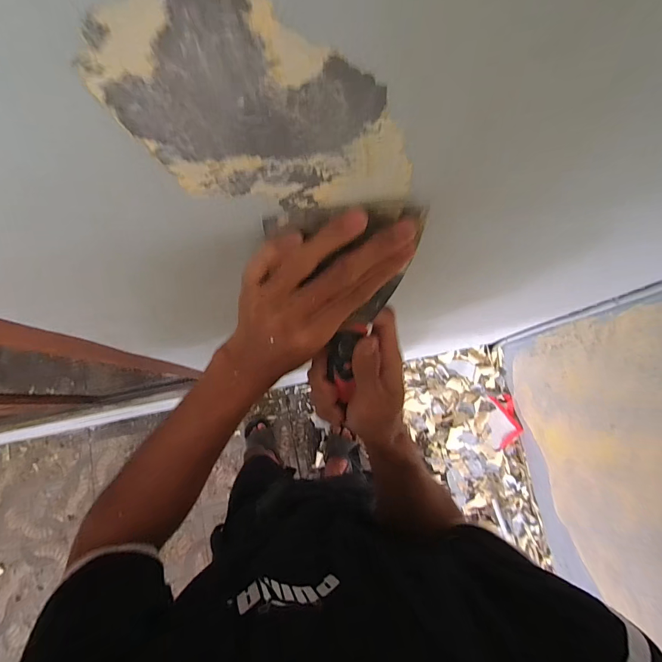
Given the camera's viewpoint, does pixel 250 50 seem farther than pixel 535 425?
No

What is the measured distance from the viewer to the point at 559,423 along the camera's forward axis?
1.143m

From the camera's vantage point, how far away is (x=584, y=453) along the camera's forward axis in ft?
3.471

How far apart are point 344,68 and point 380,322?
0.178m

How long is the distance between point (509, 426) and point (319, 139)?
1.467 m

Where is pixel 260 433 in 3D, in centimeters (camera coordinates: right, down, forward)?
(-28.1, 41.0, 146.3)

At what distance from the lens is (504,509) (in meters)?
1.384

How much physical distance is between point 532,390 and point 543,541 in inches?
23.18

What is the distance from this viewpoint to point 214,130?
13.9cm

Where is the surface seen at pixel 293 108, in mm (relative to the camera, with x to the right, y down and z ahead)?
(-14, -84, 137)

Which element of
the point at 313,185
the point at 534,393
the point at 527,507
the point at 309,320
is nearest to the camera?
the point at 313,185

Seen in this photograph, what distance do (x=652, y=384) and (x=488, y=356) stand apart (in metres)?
0.646

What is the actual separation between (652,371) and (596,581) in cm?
74.2

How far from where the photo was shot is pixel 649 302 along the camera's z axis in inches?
29.84

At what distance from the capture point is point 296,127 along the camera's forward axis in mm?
146

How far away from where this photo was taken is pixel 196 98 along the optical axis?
0.124 meters

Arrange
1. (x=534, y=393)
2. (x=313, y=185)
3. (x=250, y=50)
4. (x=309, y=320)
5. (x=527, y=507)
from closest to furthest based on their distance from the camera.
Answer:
(x=250, y=50) < (x=313, y=185) < (x=309, y=320) < (x=534, y=393) < (x=527, y=507)

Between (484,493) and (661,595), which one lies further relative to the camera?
(484,493)

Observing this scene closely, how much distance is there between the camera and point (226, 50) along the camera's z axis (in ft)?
0.362

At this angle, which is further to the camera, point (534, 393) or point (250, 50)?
point (534, 393)

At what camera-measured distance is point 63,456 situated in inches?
56.16

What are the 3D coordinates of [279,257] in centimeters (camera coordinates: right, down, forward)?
(-3.0, -4.3, 21.6)
